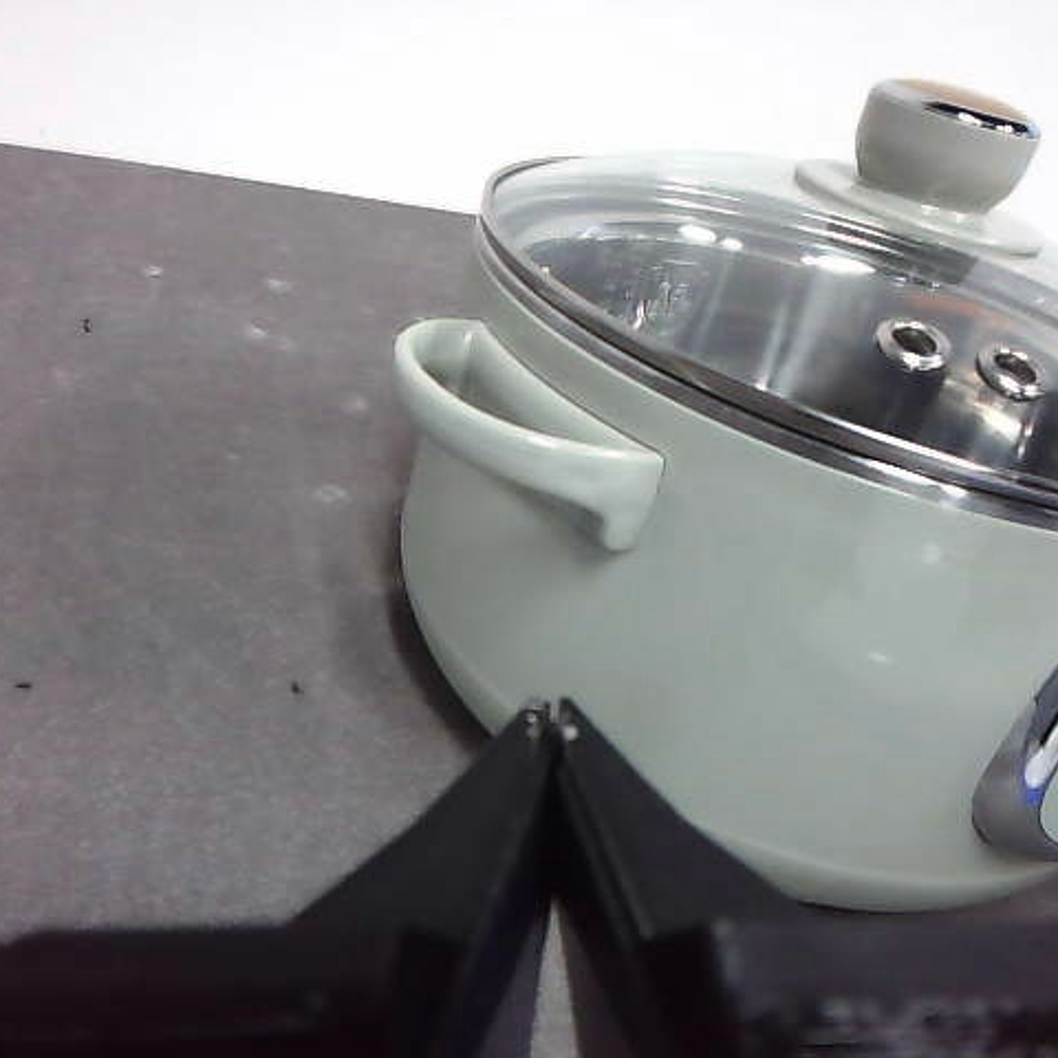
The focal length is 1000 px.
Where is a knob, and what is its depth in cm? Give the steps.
Location: (937, 144)
Edge pixels: (860, 119), (1023, 171)
Apparent size = sqrt((1023 - 860)**2 + (171 - 119)**2) = 171 px
True size ~ 4.4 cm
Depth = focal length * true size / apparent size = 1000 * 4.4 / 171 = 25.7 cm
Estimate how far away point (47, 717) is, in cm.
27.5
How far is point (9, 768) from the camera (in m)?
0.258
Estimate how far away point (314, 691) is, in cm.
30.6
